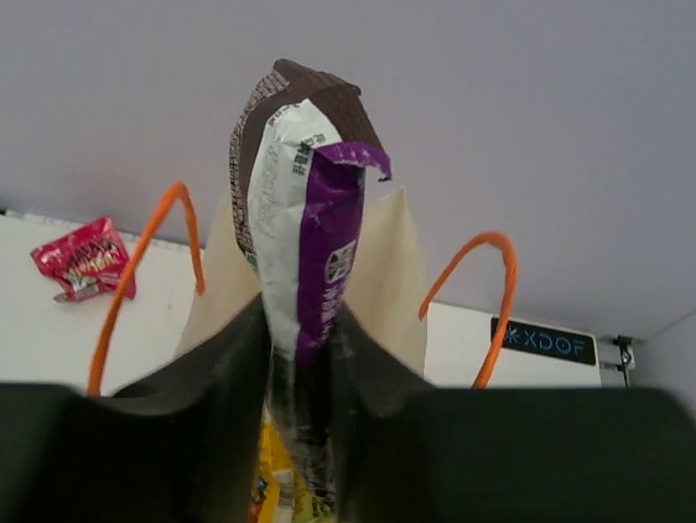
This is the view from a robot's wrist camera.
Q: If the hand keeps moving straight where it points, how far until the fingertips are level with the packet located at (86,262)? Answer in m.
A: About 0.229 m.
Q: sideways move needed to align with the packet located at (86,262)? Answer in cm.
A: 24.0 cm left.
